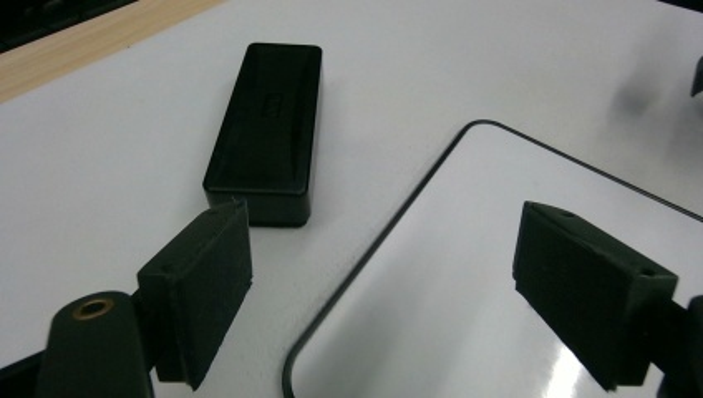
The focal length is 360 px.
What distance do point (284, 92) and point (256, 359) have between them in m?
0.143

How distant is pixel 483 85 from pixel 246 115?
7.06 inches

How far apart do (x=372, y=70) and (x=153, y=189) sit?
0.573ft

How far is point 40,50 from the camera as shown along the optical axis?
0.293 metres

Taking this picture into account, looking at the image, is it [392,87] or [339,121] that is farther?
[392,87]

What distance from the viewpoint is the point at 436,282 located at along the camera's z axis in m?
0.173

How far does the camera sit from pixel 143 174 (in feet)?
0.676

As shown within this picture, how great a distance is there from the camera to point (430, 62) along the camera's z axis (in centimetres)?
28.7

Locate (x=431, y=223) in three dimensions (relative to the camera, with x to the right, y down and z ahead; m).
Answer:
(0.043, 0.013, 0.193)

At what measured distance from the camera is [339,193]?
206 millimetres

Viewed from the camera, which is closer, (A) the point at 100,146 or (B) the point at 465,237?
(B) the point at 465,237

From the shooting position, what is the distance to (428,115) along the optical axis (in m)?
0.249

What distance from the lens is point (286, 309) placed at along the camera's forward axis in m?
0.165

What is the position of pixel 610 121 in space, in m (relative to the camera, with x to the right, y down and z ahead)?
(0.186, -0.056, 0.257)

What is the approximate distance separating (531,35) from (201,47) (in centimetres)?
28.1

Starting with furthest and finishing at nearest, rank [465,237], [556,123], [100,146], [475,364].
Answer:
1. [556,123]
2. [100,146]
3. [465,237]
4. [475,364]

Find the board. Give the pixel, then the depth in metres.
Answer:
(499, 274), 0.178 metres

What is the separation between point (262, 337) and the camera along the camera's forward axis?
158mm
